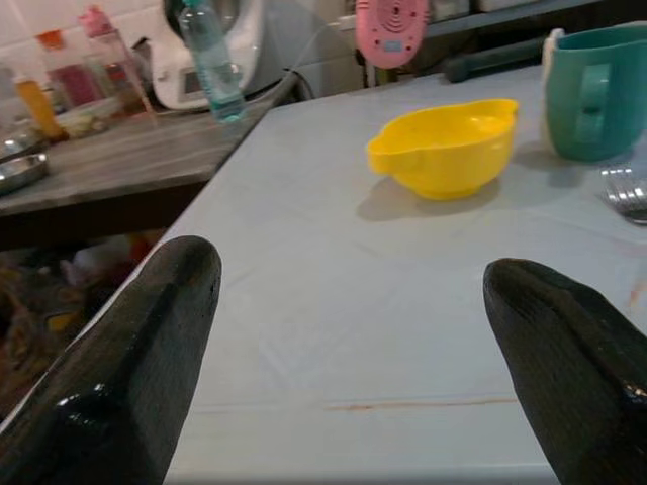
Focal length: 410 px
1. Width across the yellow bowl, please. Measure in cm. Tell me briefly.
Edge to edge, the yellow bowl spans 10.7 centimetres.
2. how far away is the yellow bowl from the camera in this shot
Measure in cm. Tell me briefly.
The range from the camera to the yellow bowl is 29.0 centimetres.
